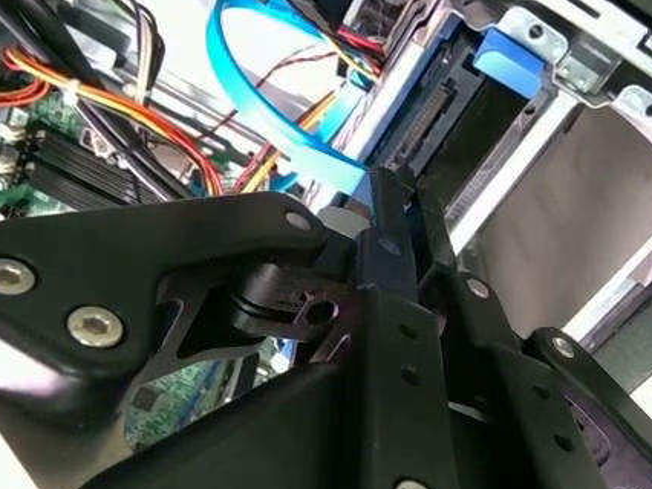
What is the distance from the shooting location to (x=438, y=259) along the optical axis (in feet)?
0.418

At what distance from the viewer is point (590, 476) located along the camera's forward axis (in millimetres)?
77

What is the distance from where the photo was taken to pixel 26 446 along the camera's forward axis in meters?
0.070

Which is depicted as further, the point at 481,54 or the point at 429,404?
the point at 481,54

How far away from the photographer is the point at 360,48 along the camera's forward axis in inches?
7.91

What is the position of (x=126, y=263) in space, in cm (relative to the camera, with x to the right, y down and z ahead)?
(-2.8, 0.3, 8.6)

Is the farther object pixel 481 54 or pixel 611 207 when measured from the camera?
pixel 611 207

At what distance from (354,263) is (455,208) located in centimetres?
6.9

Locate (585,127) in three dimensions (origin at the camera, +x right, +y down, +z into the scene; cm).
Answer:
(11.8, -5.3, 27.1)

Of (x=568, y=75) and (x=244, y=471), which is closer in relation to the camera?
(x=244, y=471)

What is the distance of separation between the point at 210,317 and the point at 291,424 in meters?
0.039

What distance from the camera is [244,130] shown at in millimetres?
328

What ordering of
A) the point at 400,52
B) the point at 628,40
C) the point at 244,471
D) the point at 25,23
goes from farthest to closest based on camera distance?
the point at 25,23, the point at 400,52, the point at 628,40, the point at 244,471

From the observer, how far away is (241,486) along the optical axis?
6.4 centimetres

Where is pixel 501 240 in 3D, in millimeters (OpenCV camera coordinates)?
(89, -2, 304)

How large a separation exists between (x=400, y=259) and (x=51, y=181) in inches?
10.75

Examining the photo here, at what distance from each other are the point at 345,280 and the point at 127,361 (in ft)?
0.163

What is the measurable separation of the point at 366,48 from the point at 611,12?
0.091m

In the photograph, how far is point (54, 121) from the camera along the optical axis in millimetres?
322

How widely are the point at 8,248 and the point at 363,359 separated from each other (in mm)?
48

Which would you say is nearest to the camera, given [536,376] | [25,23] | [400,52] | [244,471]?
[244,471]

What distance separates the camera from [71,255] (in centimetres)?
8.2

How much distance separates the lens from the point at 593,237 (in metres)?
0.222
